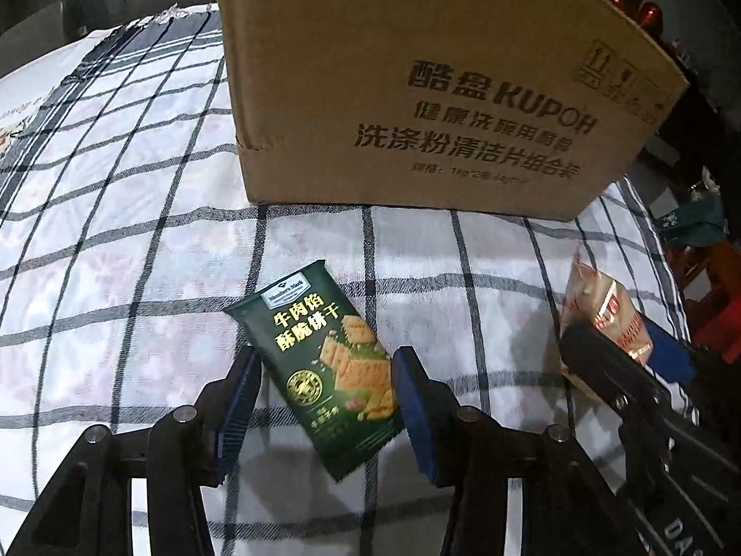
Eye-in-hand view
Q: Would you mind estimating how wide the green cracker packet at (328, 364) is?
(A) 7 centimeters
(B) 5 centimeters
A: (B)
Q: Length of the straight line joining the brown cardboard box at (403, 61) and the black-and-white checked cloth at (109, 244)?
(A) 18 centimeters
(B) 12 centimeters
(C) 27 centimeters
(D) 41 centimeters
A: (A)
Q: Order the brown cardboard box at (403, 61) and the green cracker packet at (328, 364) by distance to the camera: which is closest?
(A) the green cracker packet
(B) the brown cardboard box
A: (B)
